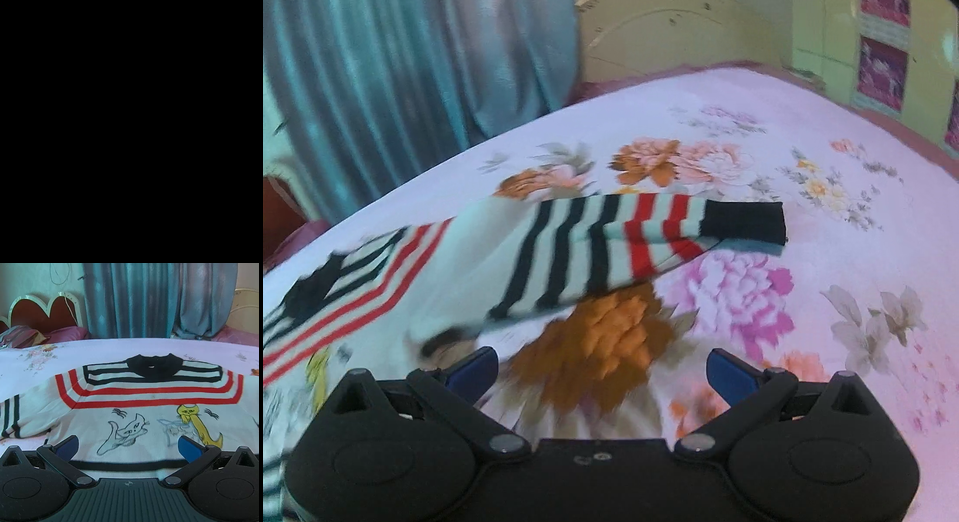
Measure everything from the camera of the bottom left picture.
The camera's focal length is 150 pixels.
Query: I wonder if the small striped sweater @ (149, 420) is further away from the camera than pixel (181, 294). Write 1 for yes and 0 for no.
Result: 0
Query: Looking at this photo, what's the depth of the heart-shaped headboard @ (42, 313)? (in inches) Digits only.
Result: 51.3
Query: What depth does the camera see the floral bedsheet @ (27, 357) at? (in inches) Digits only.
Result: 18.8
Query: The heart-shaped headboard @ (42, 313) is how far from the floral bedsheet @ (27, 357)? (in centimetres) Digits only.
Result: 125.6
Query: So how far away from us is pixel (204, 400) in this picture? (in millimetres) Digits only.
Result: 290
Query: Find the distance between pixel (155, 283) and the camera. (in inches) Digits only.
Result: 44.1
